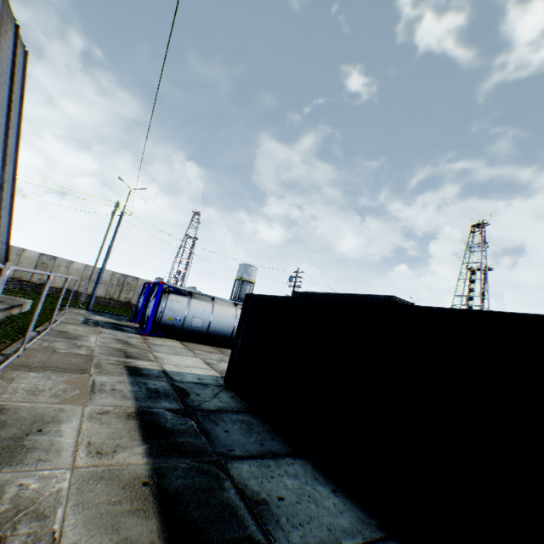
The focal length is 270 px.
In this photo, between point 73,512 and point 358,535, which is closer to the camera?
point 73,512

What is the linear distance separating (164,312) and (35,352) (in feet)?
25.0

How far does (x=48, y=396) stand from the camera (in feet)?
16.5

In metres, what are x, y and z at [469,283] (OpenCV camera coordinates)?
(45.41, 2.64, 62.50)

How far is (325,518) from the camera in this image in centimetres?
348

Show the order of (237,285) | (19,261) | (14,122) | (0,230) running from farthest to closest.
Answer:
(237,285), (19,261), (14,122), (0,230)

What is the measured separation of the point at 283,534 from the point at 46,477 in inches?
108

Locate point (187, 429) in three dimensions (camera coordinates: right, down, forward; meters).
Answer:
(-1.56, 2.91, 5.02)

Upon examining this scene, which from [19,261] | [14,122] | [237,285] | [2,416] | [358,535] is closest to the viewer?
[358,535]

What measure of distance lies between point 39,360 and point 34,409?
3.06m

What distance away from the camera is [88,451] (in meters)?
3.70

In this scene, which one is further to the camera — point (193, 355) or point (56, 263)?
point (56, 263)

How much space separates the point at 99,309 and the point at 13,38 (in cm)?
1633

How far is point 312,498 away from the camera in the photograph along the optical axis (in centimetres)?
384

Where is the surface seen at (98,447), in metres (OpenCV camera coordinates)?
(-2.46, 2.48, 3.85)

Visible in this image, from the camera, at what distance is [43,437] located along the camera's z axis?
12.4ft

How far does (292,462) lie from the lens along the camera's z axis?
15.5ft

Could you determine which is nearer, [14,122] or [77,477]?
[77,477]

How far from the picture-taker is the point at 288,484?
4.05m

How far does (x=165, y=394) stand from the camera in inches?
257

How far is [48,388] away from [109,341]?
620 centimetres

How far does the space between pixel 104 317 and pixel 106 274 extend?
11.7m

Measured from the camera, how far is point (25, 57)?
477 inches
